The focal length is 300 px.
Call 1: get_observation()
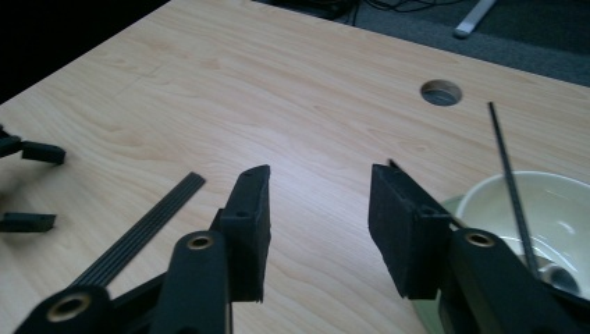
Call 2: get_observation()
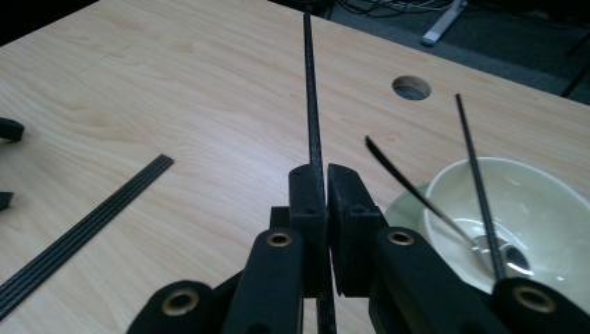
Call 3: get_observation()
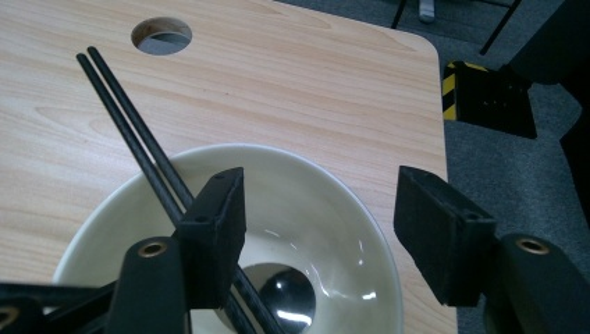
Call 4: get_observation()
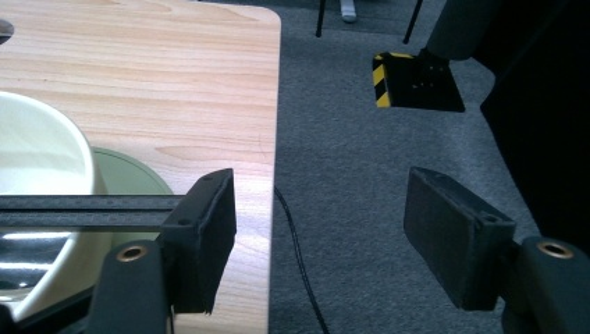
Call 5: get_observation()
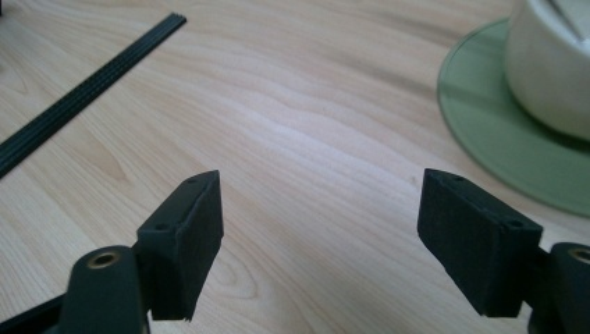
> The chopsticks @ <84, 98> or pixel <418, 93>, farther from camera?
The chopsticks @ <84, 98>
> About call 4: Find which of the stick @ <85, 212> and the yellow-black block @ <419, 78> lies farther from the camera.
The yellow-black block
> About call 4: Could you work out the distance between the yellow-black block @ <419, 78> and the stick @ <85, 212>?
Approximately 52.7in
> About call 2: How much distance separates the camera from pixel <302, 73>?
Approximately 16.2in
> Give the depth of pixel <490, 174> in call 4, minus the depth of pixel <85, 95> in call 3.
32.4in
